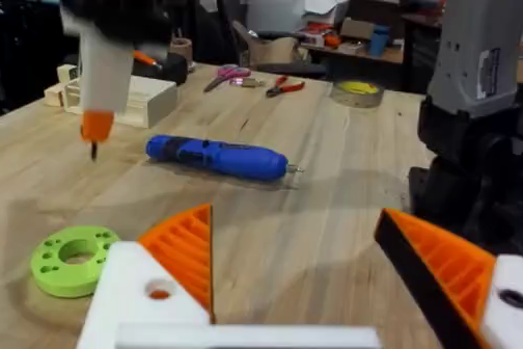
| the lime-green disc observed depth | 34.6 cm |
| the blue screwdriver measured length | 23.5 cm |
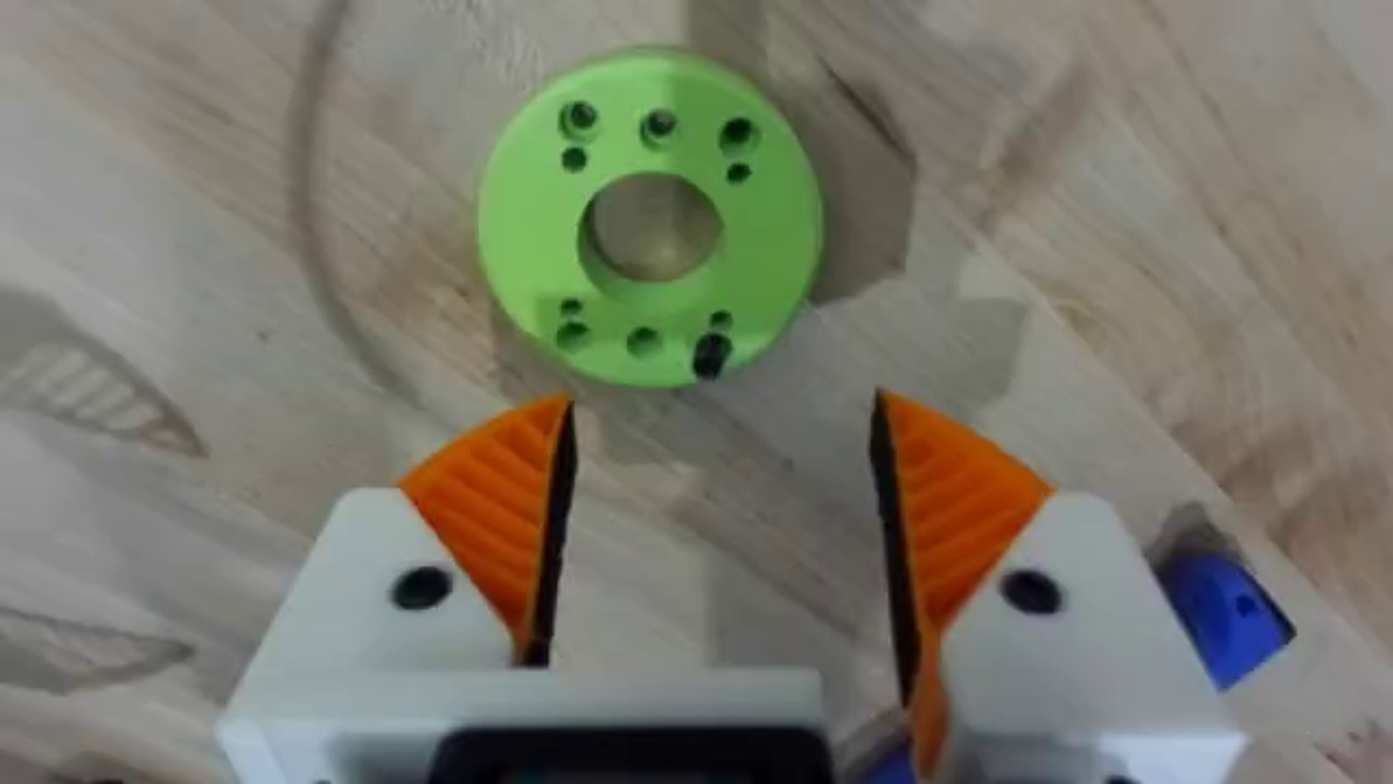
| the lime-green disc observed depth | 18.7 cm |
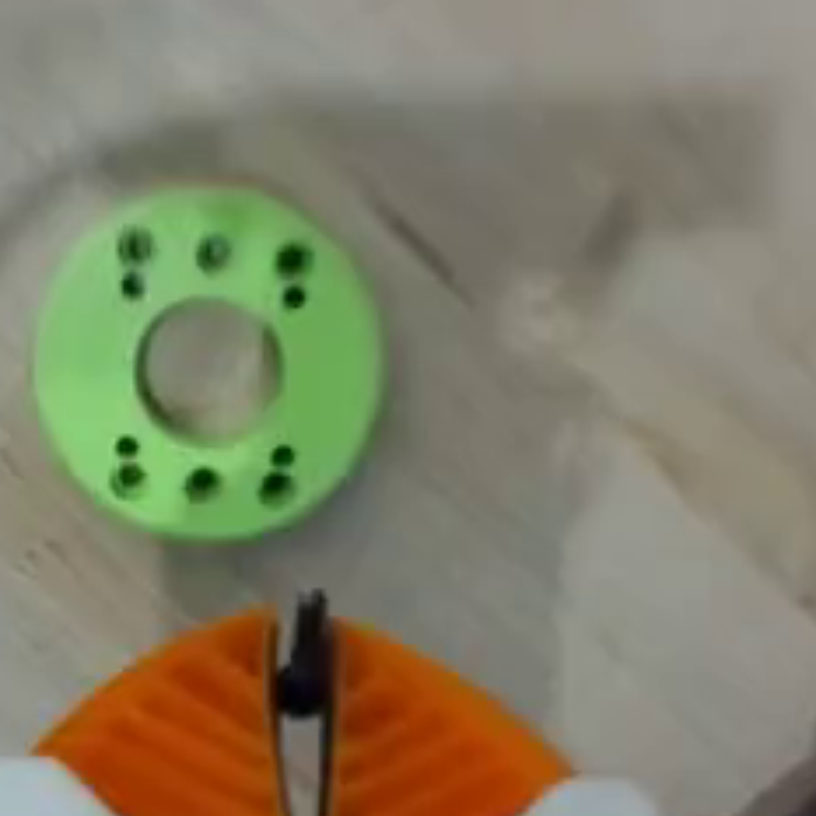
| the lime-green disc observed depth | 31.7 cm |
